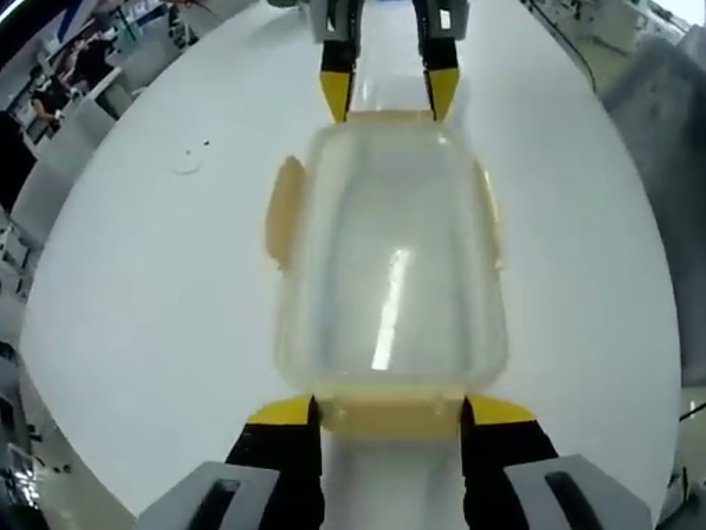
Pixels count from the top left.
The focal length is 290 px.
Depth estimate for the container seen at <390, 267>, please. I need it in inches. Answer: ~7.8in
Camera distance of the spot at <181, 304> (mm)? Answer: ~261mm
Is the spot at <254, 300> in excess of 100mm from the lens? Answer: Yes
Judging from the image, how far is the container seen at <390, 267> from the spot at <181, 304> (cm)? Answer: ~21.6cm
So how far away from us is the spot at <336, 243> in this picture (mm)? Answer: ~211mm
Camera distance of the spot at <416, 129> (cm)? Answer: ~19.7cm
